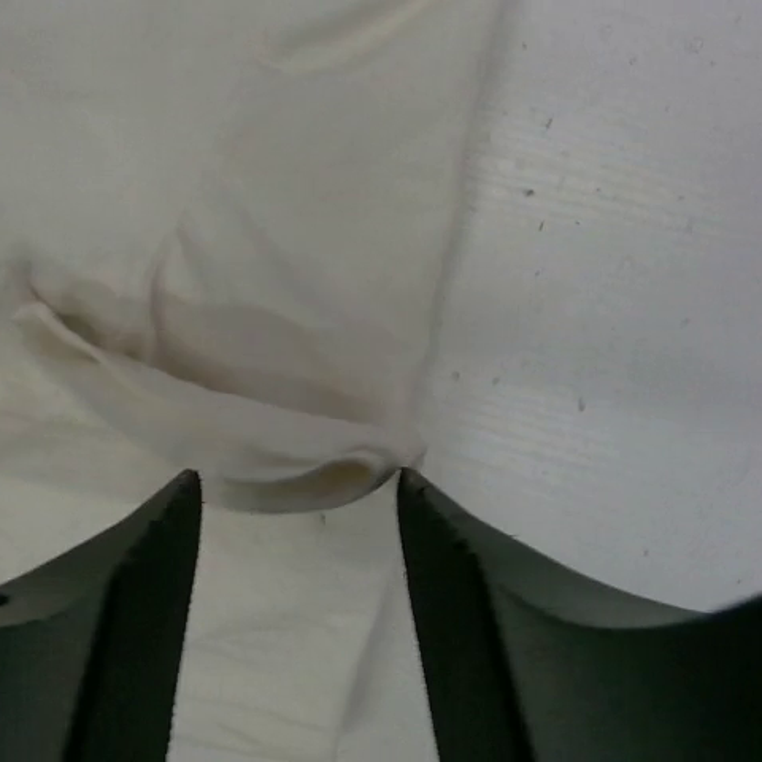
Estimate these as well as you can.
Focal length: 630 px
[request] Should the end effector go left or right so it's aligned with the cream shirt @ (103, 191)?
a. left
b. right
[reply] a
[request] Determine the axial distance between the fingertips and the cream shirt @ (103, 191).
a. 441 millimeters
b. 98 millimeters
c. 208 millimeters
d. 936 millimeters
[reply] b
